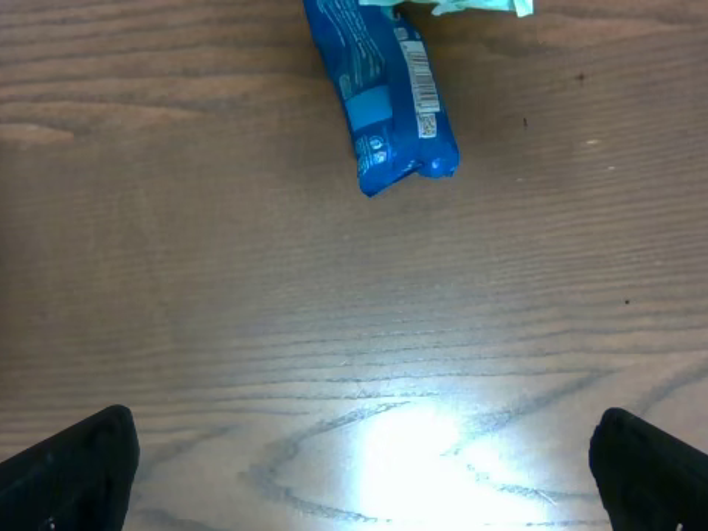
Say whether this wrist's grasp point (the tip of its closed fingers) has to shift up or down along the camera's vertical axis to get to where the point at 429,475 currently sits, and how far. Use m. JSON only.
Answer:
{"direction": "down", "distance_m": 0.089}

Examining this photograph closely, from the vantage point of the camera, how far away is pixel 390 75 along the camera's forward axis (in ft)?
0.759

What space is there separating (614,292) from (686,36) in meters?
0.145

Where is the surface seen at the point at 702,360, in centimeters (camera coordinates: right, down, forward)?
(19.7, 5.4, 26.5)

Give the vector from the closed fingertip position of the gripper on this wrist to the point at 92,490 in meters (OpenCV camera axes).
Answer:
(-0.047, 0.006, -0.010)

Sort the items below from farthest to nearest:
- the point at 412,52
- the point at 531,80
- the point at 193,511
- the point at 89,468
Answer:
the point at 193,511 → the point at 531,80 → the point at 412,52 → the point at 89,468

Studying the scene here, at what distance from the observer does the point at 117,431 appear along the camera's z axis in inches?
3.71

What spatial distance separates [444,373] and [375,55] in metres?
0.175

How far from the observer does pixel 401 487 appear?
0.919 ft

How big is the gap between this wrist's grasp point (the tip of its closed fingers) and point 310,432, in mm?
198

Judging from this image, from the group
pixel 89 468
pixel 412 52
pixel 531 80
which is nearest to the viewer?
pixel 89 468

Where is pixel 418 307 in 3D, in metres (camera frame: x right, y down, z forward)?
(0.037, 0.024, 0.273)

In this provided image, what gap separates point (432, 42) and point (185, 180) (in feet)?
0.523

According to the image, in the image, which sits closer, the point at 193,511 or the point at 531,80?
the point at 531,80

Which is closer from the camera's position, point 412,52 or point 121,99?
point 412,52

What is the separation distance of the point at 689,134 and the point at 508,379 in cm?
16.8

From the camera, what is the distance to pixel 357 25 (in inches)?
9.25

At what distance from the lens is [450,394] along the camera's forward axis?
0.275 meters

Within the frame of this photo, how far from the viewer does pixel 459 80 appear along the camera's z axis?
0.866 feet

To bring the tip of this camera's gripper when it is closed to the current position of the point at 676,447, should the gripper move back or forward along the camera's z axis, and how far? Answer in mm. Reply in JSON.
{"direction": "back", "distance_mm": 21}

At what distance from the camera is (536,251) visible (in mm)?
267

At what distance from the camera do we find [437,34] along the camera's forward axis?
0.863 ft

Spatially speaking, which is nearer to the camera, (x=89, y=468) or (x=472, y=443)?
(x=89, y=468)

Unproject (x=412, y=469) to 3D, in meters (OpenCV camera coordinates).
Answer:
(0.034, 0.120, 0.279)

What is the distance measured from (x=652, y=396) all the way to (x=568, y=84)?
7.15 inches

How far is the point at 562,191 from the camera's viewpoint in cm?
26.4

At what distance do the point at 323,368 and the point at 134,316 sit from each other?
4.52 inches
